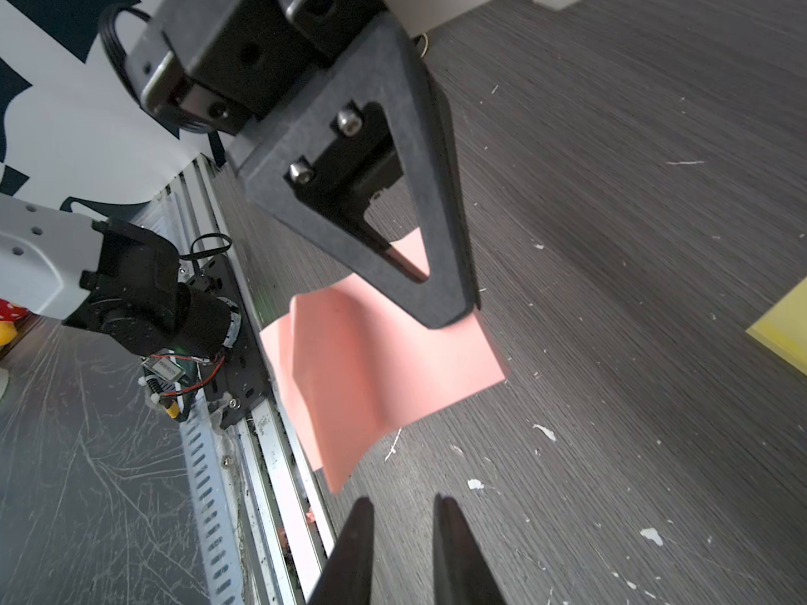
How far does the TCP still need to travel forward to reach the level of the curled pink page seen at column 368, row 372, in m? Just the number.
0.040
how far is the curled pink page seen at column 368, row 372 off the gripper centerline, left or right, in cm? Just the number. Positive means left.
1.5
